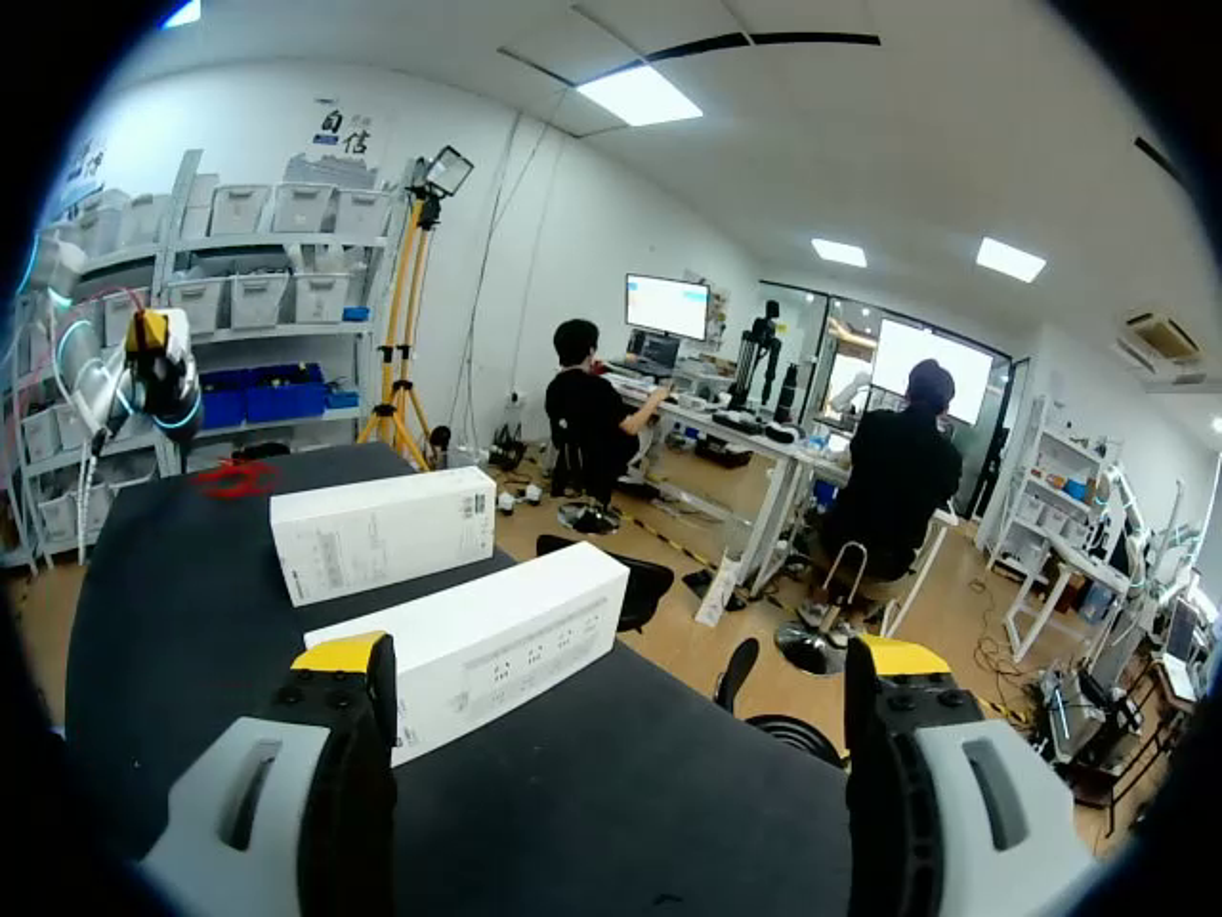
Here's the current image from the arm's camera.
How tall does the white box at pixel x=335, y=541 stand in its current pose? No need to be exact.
110 millimeters.
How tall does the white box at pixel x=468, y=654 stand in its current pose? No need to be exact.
110 millimeters.
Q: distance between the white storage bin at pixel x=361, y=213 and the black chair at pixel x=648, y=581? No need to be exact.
1934 millimeters.
